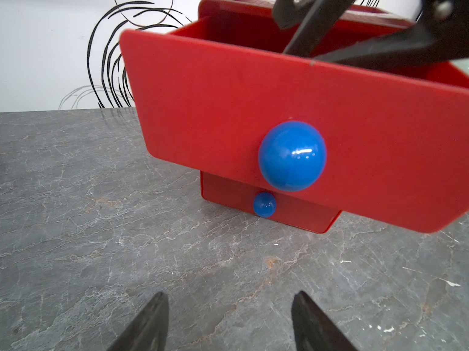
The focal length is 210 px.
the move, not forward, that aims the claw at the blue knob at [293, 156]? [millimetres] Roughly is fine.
right: 27, up: 59
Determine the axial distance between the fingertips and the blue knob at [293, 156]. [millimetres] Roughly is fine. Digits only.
20
